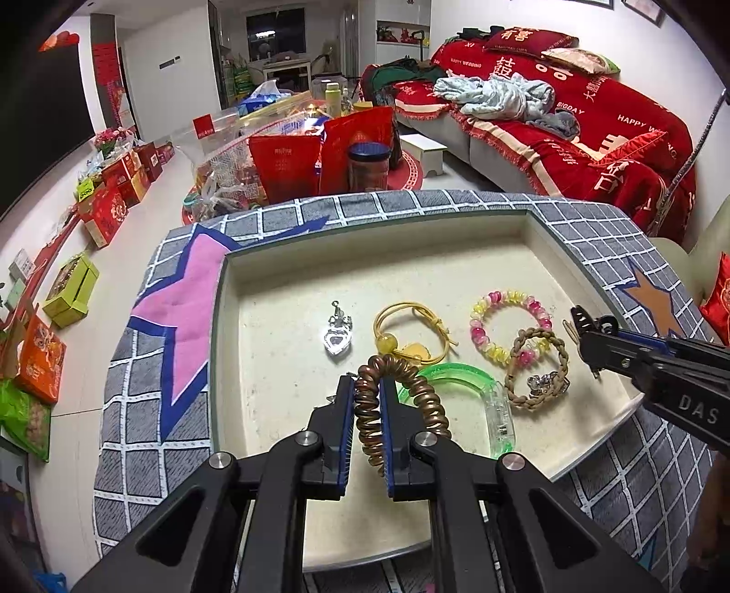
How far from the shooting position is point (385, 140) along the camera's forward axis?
0.608m

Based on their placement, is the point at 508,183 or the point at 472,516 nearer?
the point at 472,516

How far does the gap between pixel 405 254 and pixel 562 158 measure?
41.60 inches

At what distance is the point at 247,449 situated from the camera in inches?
5.55

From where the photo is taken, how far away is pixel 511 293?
0.659ft

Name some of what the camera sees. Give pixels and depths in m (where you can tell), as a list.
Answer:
- cream tray [273,292]: 0.214 m
- jar [367,166]: 0.549 m
- yellow cord [410,329]
- heart pendant [337,330]: 0.186 m
- brown spiral hair tie [402,388]
- red-covered sofa [559,156]: 0.785 m

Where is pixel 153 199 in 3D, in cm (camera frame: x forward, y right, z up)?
(155.4, -163.7, 86.3)

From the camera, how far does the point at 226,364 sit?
0.158 metres

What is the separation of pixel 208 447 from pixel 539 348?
230mm

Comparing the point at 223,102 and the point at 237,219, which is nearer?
the point at 237,219

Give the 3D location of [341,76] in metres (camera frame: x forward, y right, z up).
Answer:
(0.845, -0.111, 0.959)

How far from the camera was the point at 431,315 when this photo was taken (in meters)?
0.189

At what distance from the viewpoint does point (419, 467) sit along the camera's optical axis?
0.069 meters

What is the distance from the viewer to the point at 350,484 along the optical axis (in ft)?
0.429

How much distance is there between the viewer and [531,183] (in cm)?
92.0

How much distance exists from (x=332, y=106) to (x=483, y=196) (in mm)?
764

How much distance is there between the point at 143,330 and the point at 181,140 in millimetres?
598

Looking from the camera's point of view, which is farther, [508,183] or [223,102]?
[223,102]
